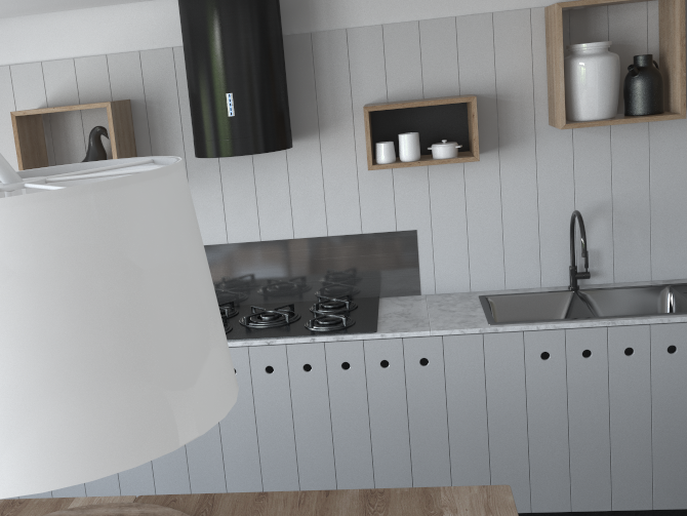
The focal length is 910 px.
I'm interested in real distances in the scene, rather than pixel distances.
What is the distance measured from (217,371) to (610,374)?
2.79 m

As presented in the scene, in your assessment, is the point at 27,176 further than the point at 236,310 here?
No

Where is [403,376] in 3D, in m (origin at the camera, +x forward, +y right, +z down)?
(3.59, 0.23, 0.47)

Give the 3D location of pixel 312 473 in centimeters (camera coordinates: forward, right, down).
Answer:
(370, -13, 88)

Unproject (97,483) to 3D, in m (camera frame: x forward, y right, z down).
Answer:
(3.77, -1.04, 0.96)

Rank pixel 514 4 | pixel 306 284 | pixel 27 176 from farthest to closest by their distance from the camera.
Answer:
pixel 306 284 → pixel 514 4 → pixel 27 176

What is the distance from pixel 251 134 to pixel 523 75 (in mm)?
1187

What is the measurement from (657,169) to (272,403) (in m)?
1.89

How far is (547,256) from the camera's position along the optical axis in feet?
13.3

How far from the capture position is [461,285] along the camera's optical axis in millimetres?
4086

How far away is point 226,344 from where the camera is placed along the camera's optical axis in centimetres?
108

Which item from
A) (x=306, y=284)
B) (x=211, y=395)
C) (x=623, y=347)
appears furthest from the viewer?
(x=306, y=284)

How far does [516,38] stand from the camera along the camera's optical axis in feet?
12.7

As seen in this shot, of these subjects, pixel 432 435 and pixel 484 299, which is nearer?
pixel 432 435

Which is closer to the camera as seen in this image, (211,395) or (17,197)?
(17,197)

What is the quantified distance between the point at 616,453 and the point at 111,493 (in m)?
2.05

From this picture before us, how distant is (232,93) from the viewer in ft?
11.7

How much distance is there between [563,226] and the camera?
13.2ft

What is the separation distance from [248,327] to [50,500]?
155 cm

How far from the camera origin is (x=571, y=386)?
3.56 m

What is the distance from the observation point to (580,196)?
13.1ft

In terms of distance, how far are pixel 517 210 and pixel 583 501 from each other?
1225mm

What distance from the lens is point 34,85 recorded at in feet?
13.1
